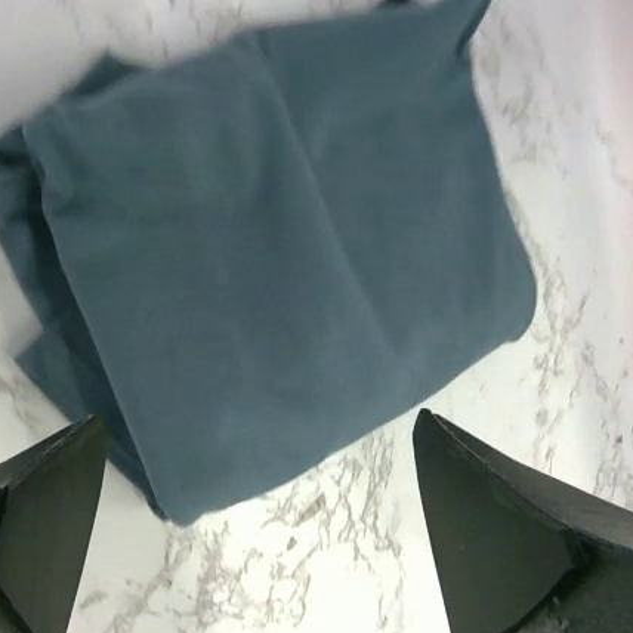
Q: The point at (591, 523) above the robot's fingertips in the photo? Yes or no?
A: no
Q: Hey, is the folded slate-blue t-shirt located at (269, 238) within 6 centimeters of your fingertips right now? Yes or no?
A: no
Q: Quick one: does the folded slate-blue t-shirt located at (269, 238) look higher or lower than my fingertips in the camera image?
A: higher
